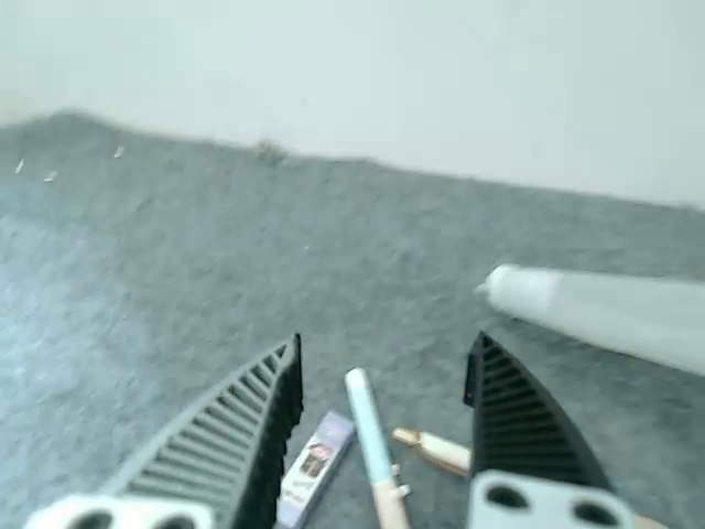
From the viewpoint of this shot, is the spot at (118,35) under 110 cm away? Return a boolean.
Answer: true
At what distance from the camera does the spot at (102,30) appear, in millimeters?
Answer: It's about 536 mm away.
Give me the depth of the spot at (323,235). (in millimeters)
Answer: Around 350 mm.
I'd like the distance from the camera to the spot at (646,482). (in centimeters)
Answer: That's 23.8 cm.
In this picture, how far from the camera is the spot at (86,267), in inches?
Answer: I'd say 12.8 in.
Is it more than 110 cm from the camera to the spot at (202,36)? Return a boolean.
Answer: false
